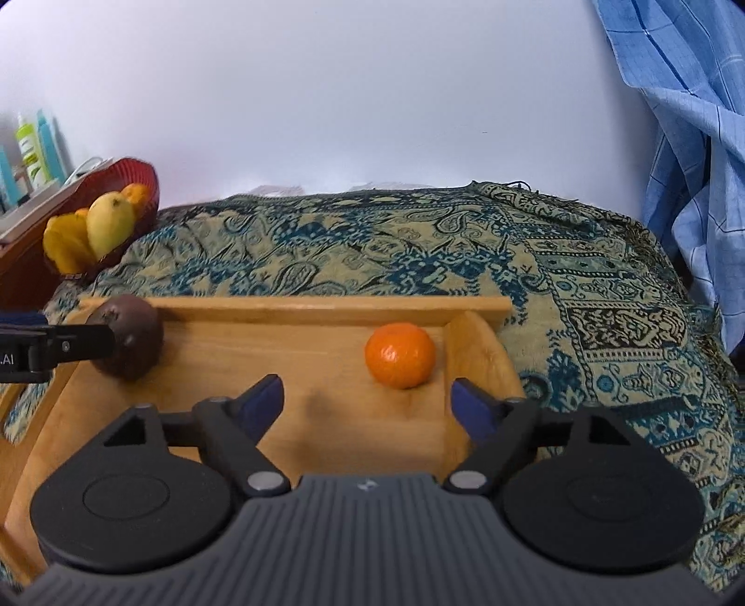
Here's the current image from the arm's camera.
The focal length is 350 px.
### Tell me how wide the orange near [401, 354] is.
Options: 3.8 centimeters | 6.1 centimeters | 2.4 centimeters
3.8 centimeters

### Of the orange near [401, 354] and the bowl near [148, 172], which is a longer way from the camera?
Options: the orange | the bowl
the bowl

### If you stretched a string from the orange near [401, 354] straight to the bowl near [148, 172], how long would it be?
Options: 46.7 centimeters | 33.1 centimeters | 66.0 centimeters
46.7 centimeters

